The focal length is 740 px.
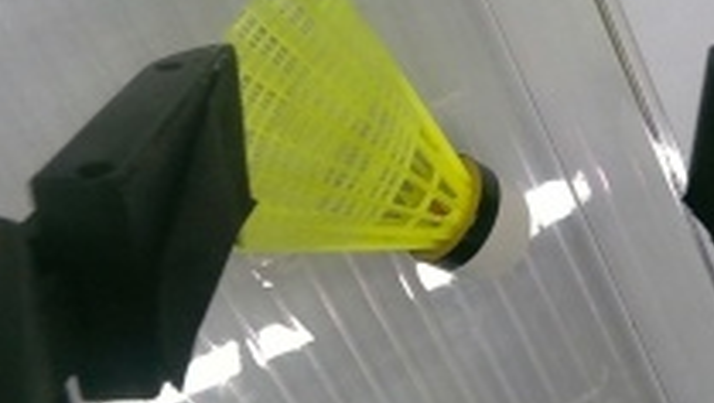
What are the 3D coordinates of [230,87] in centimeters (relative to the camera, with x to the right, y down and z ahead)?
(-1.8, -1.7, 10.8)

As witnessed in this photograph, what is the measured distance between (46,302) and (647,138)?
0.528 ft

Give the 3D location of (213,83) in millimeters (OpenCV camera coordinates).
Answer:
(-19, -16, 101)

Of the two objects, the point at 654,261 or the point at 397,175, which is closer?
the point at 397,175

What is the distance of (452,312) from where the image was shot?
20.0 cm

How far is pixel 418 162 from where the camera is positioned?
159 millimetres

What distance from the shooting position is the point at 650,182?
19.5 cm

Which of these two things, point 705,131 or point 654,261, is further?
point 654,261

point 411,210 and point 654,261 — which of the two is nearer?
point 411,210

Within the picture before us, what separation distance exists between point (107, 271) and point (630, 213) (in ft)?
0.51

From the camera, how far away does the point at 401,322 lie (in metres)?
0.20

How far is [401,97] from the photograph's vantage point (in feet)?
0.52

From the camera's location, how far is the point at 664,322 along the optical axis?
206mm

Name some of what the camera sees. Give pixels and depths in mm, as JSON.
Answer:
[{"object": "yellow shuttlecock", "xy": [353, 145], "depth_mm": 158}]

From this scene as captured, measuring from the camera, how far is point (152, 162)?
0.08 m

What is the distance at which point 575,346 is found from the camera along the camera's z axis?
20.5 centimetres

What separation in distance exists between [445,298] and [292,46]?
0.08 metres

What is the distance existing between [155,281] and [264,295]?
0.11 m
